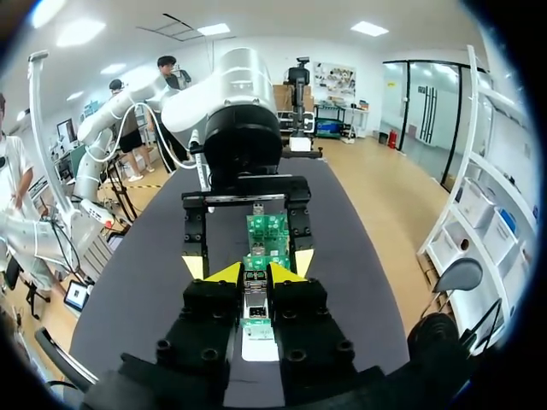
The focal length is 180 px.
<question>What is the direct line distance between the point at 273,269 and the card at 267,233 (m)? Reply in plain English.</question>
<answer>In the real scene, the point at 273,269 and the card at 267,233 are separated by 0.174 m, point to point.</answer>
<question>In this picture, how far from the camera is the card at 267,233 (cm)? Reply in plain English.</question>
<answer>The range from the camera to the card at 267,233 is 28.0 cm.</answer>
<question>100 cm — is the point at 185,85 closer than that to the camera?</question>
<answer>nope</answer>
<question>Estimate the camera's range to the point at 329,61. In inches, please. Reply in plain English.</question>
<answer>Seen from the camera, the point at 329,61 lies at a depth of 110.1 in.</answer>
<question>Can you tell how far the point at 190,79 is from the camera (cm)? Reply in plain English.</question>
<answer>The point at 190,79 has a depth from the camera of 311.0 cm.</answer>
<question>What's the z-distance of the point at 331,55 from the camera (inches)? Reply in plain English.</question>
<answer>The camera is separated from the point at 331,55 by 106.9 in.</answer>
